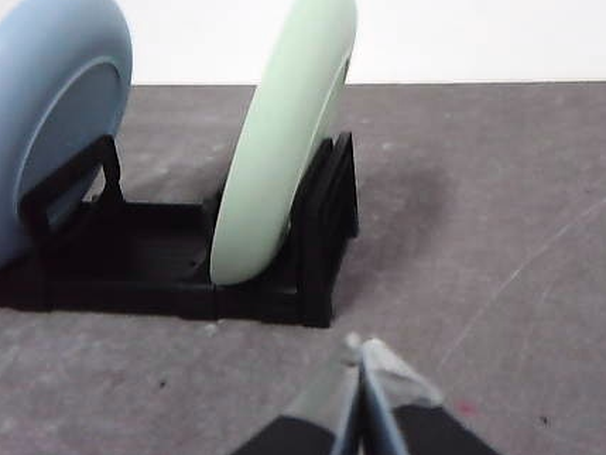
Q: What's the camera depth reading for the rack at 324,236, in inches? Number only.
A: 14.2
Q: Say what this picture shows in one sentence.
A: A blue plate and a pale green plate stand upright in a black rack on a grey surface, with a gripper in the foreground.
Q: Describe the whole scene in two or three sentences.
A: A black dish rack sits on a mottled grey surface, holding a blue dish on the left and a pale green one to its right. The tips of a gripper reach in from the bottom of the view, and the right side of the surface is mostly empty. A plain white background is visible along the top.
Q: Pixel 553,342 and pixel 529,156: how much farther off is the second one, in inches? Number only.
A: 8.2
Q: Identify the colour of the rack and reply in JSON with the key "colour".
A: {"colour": "black"}
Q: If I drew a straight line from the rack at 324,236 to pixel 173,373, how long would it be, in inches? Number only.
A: 4.4
